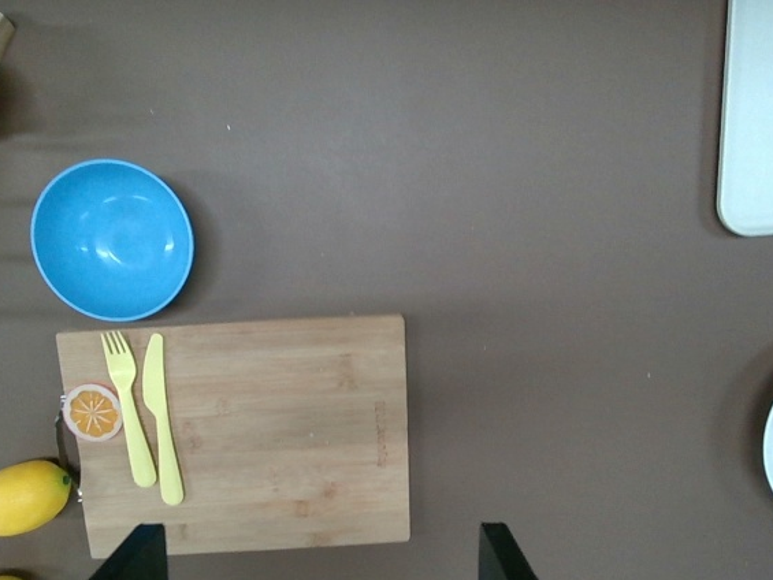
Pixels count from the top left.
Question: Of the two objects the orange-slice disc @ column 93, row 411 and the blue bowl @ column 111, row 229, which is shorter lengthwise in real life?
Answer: The orange-slice disc.

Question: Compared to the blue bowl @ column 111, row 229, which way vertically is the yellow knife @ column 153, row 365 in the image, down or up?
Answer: Down.

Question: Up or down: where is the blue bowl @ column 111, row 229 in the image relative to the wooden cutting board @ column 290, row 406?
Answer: Up.

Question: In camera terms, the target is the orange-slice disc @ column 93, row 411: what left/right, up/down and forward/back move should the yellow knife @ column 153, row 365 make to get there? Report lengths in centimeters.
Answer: Left by 6.0 cm, down by 4.4 cm, forward by 0.4 cm.

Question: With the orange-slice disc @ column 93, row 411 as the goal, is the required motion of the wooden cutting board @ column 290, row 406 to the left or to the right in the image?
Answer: Left.

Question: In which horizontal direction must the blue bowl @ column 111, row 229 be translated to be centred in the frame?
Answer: Right.

